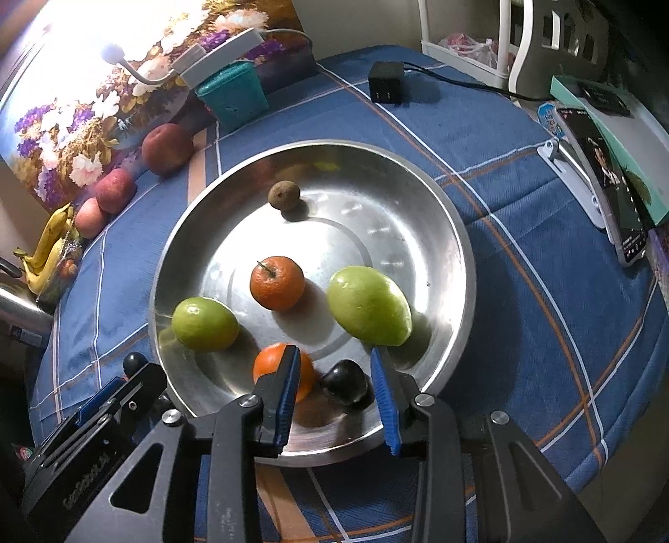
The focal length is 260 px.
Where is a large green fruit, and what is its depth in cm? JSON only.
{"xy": [368, 307], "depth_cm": 13.0}
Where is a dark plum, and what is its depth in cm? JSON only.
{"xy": [345, 382], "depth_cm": 13.3}
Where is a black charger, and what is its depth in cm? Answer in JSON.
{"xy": [387, 82], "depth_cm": 21.5}
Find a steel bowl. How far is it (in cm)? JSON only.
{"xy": [469, 267], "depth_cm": 12.8}
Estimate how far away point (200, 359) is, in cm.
17.2
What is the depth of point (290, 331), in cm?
17.2
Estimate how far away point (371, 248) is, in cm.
18.0
